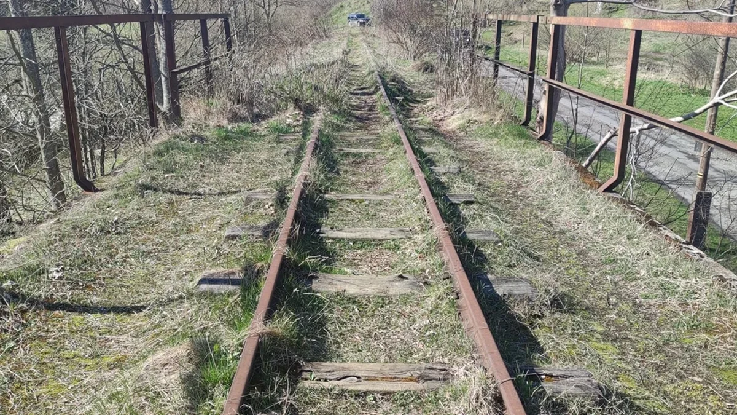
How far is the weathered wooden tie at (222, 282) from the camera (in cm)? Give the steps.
Edge pixels: (196, 283), (242, 280)
Real span ≈ 31.5 cm
Span in pixels = √((242 − 196)² + (283 − 280)²) = 46 px
Focal length ≈ 590 px
Depth = focal length × real span ÷ span in pixels = 590 × 31.5 ÷ 46 = 404.0 cm
